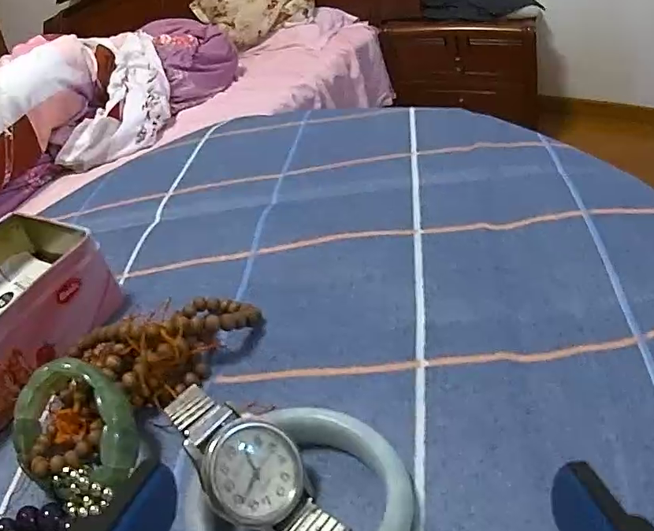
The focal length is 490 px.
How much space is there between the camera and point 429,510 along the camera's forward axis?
0.135 metres

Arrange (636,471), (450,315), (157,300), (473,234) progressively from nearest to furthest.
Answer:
(636,471)
(450,315)
(473,234)
(157,300)

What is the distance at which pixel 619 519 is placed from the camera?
0.231 ft

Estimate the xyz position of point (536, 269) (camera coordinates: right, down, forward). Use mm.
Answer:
(96, 0, 209)

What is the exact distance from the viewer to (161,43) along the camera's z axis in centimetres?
114.7

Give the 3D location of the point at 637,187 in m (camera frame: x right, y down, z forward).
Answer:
(0.180, -0.052, 0.240)

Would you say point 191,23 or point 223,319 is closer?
point 223,319

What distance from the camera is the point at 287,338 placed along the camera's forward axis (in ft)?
0.702

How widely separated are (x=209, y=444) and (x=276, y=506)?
1.16 inches

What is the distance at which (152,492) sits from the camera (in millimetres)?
93

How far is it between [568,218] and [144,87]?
3.496 feet

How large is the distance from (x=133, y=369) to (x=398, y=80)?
1.611 metres

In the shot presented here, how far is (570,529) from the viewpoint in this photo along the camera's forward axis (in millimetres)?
86

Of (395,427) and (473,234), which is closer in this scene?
(395,427)

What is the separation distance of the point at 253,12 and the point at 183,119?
691 mm

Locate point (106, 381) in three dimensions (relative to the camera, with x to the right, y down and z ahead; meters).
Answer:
(-0.087, 0.043, 0.172)

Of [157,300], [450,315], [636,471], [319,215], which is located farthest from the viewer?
[319,215]

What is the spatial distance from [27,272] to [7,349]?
0.146 meters

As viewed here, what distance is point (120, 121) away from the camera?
0.973 m

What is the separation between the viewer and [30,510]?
152 millimetres

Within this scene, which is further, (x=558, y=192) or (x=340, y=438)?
(x=558, y=192)

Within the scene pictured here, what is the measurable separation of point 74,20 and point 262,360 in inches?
105.09

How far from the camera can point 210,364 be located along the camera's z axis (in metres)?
0.212
